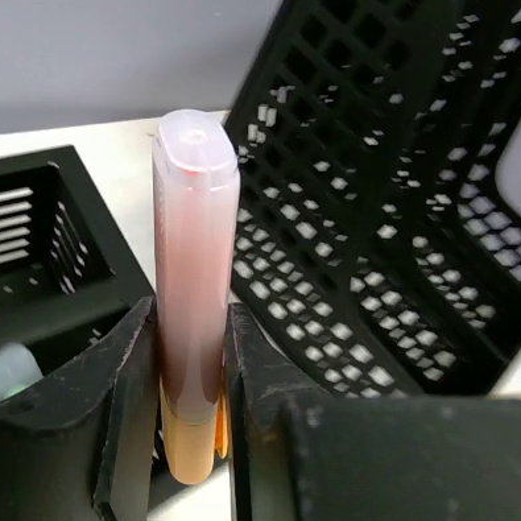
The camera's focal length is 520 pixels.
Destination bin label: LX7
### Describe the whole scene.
Dark gripper fingers hold an upright, translucent pinkish marker with an orange lower end. Behind it are black plastic baskets with openings in their sides, one of them tilted, on a pale surface. A plain grey background shows at the top.

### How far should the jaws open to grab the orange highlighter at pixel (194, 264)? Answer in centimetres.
1.6 centimeters.

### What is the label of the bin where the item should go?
The item should go in the bin labelled LX7.

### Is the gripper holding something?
Yes, it is.

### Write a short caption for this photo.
A robot gripper holds a translucent pink and orange marker upright near black plastic baskets.

